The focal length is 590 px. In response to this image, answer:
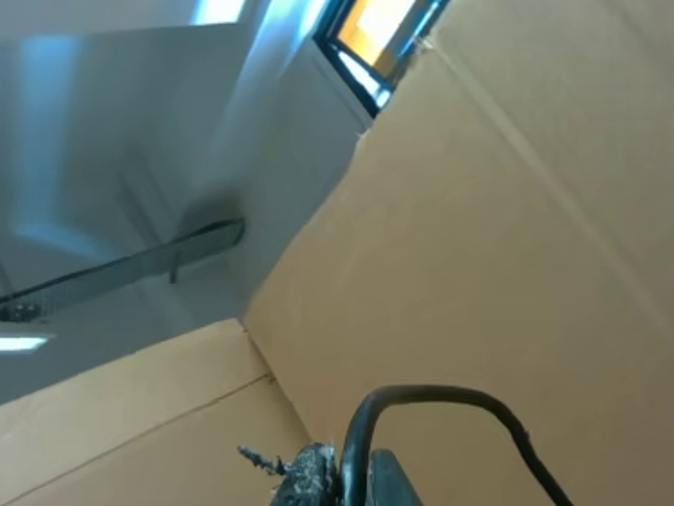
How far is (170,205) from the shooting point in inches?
179.27

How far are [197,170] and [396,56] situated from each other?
1613 mm

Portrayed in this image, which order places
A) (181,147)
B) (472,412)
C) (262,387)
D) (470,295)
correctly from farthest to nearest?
(181,147) > (262,387) > (472,412) > (470,295)

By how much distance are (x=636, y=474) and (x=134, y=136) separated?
4.221 m

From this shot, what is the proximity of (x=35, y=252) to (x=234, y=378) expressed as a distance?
383.0cm

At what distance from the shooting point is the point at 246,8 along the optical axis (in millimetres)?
3311

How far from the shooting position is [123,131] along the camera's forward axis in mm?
4130

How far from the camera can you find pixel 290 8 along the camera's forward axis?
10.541 feet

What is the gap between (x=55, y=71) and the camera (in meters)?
3.366

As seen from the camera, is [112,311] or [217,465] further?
[112,311]

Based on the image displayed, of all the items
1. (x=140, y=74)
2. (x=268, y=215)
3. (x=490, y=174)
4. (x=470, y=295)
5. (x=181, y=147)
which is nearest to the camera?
(x=490, y=174)

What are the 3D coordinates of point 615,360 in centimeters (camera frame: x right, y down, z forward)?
(26.4, 10.2, 54.1)

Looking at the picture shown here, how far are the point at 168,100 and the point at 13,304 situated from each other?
1.775 metres

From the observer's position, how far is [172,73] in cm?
391.7

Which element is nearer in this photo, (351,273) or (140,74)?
(351,273)

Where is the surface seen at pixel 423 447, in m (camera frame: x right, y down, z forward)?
(0.120, 0.267, 0.796)

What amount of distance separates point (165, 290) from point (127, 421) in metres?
4.188

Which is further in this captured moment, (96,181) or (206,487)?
(96,181)

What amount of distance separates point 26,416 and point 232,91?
113.24 inches

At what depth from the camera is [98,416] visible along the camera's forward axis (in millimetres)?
1035

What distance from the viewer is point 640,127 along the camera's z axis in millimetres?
460

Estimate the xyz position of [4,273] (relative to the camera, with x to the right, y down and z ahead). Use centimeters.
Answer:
(-233.5, 14.8, 419.8)

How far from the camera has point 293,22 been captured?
333.5cm
